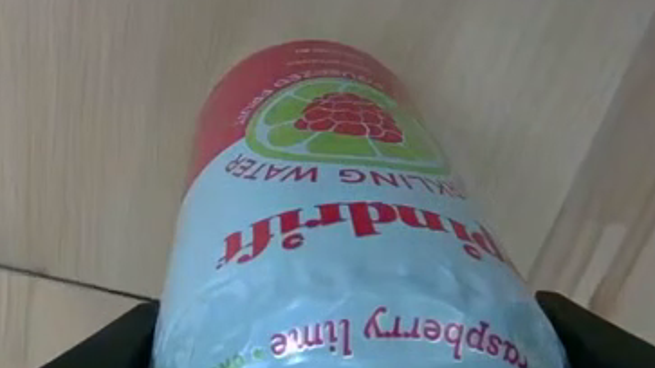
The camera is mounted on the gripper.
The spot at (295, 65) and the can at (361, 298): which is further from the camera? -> The spot at (295, 65)
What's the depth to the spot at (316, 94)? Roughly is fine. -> Approximately 12 centimetres
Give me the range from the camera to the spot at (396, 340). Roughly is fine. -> Approximately 7 centimetres
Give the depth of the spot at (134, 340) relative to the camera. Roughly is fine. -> Approximately 8 centimetres
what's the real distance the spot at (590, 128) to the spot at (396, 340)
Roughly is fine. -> Approximately 15 centimetres
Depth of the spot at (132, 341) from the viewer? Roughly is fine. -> Approximately 8 centimetres
